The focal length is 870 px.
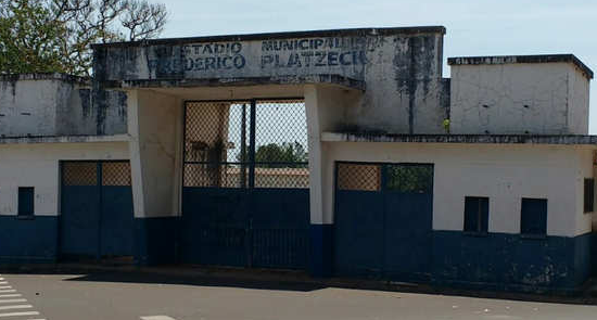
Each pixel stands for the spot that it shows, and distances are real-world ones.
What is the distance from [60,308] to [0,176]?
377 inches

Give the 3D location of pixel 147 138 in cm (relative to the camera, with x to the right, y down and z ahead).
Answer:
(-358, -51, 2041)

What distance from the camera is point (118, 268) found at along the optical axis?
2085 centimetres

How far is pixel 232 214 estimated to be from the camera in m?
20.6

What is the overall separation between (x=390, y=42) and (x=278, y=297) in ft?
20.8

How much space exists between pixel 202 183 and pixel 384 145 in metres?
5.10

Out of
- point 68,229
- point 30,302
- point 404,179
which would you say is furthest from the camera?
point 68,229

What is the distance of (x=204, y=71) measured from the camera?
2042cm

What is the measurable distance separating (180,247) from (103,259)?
2.29 m

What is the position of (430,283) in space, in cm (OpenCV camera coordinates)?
(275, 258, 1804)

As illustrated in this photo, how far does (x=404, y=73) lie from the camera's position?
18.8m

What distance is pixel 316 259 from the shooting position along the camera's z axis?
62.0 ft

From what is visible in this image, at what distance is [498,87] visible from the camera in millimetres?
17632

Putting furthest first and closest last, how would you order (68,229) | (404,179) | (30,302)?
(68,229) → (404,179) → (30,302)

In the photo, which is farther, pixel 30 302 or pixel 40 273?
pixel 40 273

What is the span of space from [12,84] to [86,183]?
350 centimetres

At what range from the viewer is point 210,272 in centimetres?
1988

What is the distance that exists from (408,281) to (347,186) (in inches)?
96.5

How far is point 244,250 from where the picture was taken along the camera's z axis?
20.5 m

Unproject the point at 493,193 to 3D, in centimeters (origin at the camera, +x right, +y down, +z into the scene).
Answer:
(389, 67, 1734)

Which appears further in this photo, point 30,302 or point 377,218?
point 377,218

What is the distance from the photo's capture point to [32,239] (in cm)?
2234

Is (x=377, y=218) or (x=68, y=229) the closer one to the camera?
(x=377, y=218)
